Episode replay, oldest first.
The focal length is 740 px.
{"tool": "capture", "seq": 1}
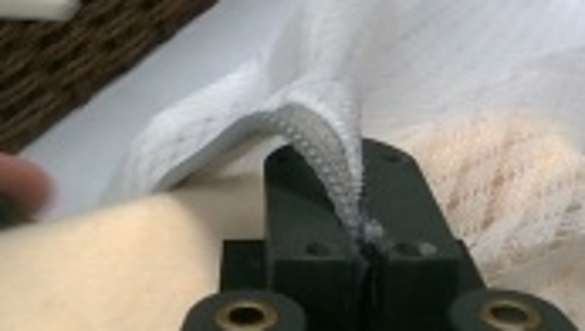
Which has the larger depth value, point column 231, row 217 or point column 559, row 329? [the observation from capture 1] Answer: point column 231, row 217
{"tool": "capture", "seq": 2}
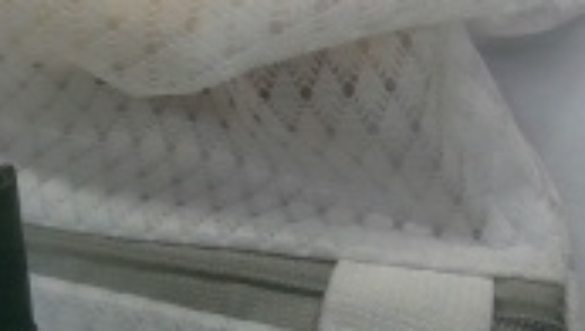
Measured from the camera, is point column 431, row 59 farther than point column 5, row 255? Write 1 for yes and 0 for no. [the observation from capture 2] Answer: 1
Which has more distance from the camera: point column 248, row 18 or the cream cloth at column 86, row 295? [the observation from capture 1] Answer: point column 248, row 18
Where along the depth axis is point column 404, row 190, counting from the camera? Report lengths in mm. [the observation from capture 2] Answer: 150 millimeters
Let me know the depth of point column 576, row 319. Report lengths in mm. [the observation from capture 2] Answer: 134 millimeters
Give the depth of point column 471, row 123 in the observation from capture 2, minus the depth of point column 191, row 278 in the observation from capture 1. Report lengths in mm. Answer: 23 millimeters
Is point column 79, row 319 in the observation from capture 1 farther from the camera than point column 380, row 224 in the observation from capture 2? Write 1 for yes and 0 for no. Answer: 0
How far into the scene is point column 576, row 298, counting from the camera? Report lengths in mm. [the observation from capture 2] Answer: 136 millimeters
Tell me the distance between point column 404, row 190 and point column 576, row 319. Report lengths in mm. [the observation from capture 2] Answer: 40 millimeters
